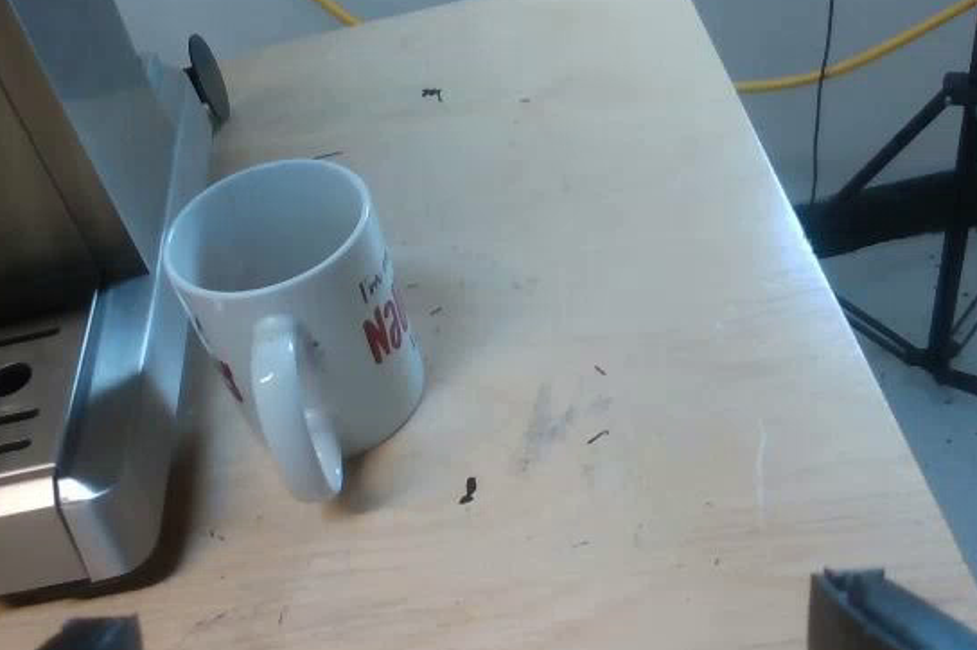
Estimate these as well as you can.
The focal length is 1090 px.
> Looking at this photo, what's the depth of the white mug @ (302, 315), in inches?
15.6
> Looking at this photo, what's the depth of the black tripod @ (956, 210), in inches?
51.0
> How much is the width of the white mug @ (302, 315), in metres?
0.078
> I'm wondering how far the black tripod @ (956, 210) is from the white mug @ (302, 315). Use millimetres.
1127
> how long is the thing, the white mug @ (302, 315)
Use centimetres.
12.3
